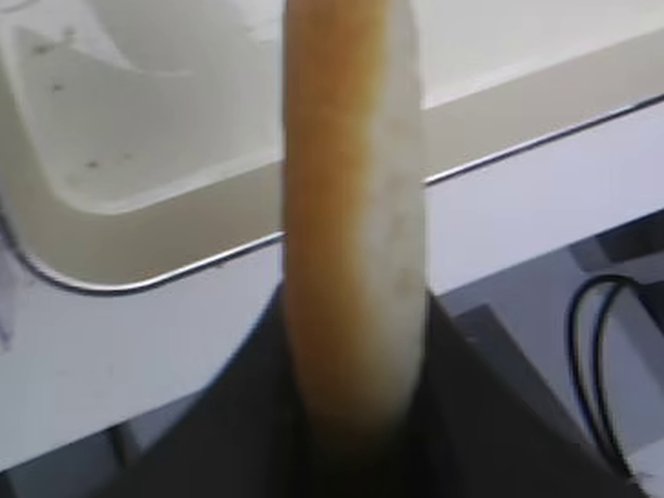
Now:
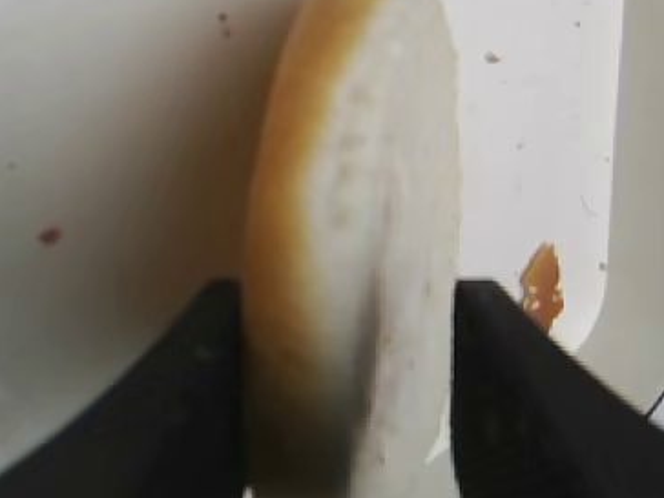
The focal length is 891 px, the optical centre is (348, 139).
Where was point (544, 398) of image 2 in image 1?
on the gripper
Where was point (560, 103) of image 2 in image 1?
out of view
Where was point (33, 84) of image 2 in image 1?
out of view
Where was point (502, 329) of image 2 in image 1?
on the gripper
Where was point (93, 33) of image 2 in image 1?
out of view
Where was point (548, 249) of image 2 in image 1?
out of view
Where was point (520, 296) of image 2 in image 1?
out of view
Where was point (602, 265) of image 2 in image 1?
out of view
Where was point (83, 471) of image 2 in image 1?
on the gripper
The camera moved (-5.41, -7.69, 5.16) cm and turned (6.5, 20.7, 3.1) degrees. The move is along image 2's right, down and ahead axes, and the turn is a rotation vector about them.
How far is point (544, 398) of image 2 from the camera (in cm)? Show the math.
Match in image 1: it moves with the camera, so can't triangulate
Depth ≈ 8.5 cm
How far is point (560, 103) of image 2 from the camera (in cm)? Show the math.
Match in image 1: out of view, so can't triangulate
Depth ≈ 22.7 cm
